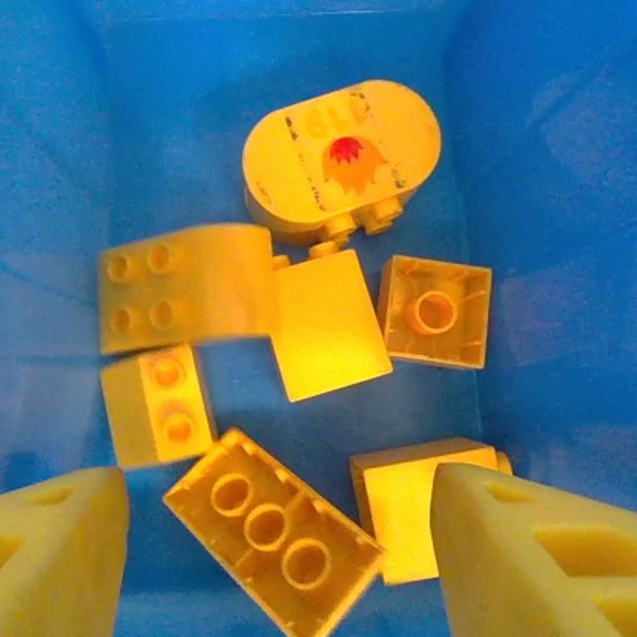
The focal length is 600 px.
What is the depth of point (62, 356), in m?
0.160
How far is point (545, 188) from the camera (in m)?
0.154
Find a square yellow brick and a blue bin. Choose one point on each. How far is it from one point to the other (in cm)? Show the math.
Square yellow brick: at (160, 418), depth ≈ 17.4 cm
Blue bin: at (92, 52), depth ≈ 20.5 cm
Offset in the image plane ≈ 12.1 cm
Depth offset = 20.5 - 17.4 = 3.1 cm
Distance = √(offset in the image plane² + depth offset²) = √(12.1² + 3.1²) = 12.5 cm
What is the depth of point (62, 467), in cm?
15.5
